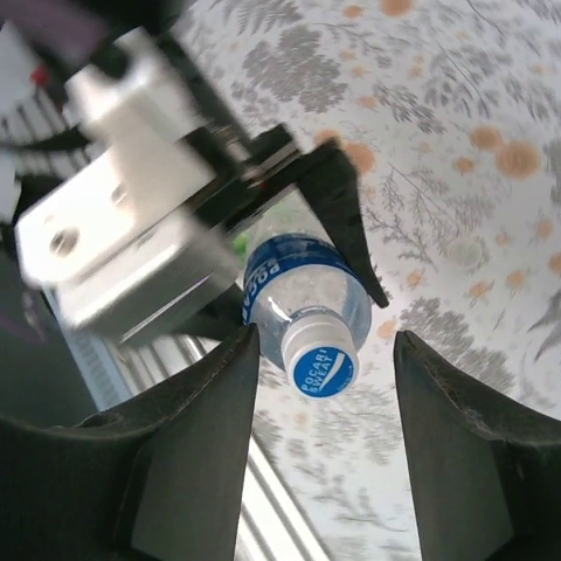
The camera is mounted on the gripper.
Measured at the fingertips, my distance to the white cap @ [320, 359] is 34 mm.
